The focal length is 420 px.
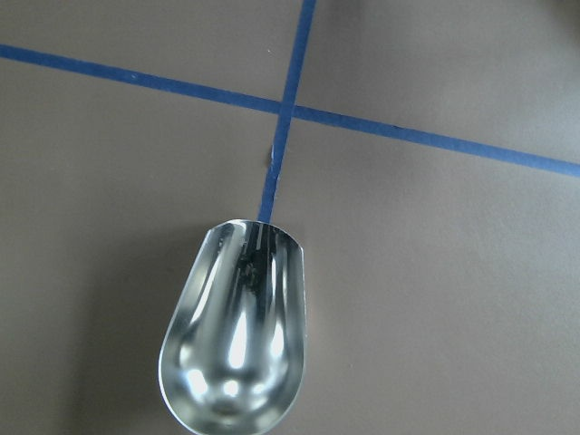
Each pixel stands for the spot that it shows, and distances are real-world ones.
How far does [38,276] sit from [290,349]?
19.7 centimetres

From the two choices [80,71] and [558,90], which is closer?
[80,71]

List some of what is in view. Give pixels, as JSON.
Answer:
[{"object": "empty scoop", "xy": [234, 332]}]

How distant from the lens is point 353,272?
1.086 ft

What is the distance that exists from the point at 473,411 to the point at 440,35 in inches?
11.95

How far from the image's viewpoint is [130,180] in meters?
0.320

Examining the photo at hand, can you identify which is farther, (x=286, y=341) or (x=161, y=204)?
(x=161, y=204)

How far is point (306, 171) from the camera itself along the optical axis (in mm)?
328

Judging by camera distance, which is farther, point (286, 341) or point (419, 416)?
point (419, 416)

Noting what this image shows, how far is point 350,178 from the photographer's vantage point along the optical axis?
33.0 centimetres

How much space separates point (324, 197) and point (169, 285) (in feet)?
0.452

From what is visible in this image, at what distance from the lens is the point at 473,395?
1.106 ft

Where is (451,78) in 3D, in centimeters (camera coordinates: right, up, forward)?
(12.9, 11.0, 33.5)

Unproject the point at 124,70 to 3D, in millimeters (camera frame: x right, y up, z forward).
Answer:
(-127, 111, 320)

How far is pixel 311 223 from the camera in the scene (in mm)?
329

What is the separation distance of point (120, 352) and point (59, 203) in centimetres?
12.3

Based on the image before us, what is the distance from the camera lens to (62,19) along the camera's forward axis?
0.317 metres

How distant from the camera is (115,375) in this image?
12.56 inches
